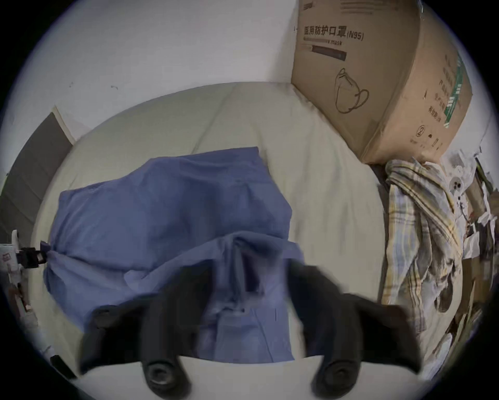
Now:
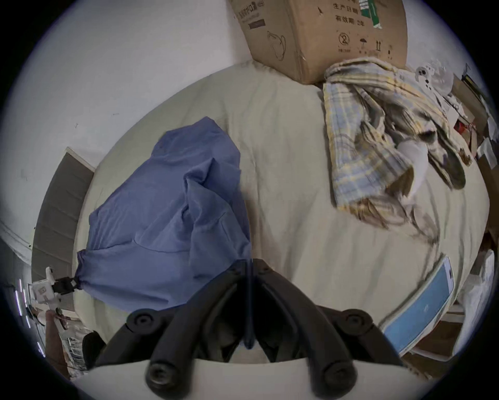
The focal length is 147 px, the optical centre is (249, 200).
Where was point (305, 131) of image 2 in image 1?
[369, 261]
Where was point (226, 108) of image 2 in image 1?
[271, 165]
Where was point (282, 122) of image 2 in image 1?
[349, 237]
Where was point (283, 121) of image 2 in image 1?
[351, 236]
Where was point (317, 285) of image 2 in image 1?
out of view
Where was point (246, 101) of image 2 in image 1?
[301, 165]
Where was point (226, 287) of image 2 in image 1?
on the gripper
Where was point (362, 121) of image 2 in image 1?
[413, 260]
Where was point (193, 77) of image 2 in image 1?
[217, 77]
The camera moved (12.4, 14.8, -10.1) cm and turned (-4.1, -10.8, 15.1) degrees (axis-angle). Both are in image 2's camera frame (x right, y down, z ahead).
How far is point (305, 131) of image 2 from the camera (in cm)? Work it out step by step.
In image 1: (369, 261)
Lens distortion: too large to triangulate
Depth by eye ≈ 22.7 cm
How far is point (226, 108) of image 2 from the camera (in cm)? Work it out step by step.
In image 1: (271, 165)
Lens distortion: too large to triangulate
Depth by eye ≈ 33.6 cm
